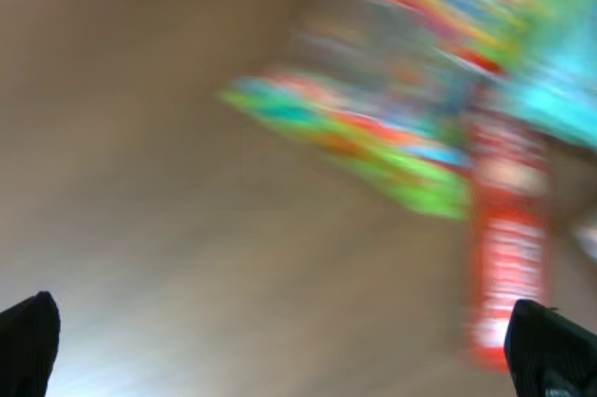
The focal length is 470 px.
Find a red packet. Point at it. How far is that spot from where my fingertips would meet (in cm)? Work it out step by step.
Where the fingertips would meet: at (281, 320), depth: about 9.5 cm
Red packet: at (511, 186), depth: about 25.0 cm
Forward = object depth - fingertip depth = 25.0 - 9.5 = 15.5 cm
Right of the fingertips: about 12.3 cm
Down from the fingertips: about -1.5 cm
Total distance = sqrt(forward^2 + right^2 + down^2) = sqrt(15.5^2 + 12.3^2 + (-1.5)^2) = 19.8 cm
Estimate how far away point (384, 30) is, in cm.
28.3
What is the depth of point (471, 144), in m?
0.260
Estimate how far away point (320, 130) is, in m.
0.279
